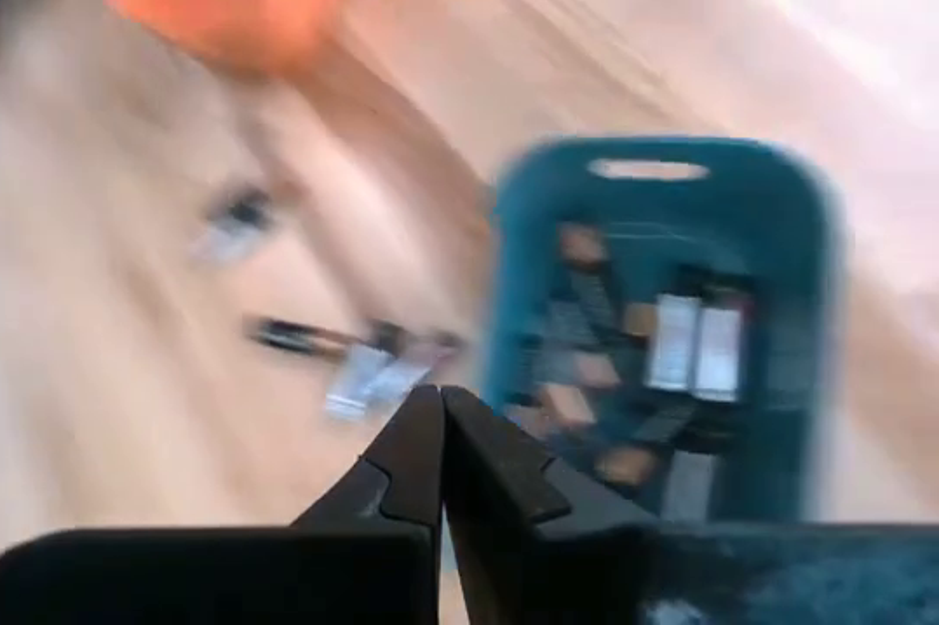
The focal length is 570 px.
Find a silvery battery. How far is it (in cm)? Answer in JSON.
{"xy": [678, 309], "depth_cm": 22.4}
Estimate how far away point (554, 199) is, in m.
0.237
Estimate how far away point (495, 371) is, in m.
0.234
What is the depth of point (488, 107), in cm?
26.5
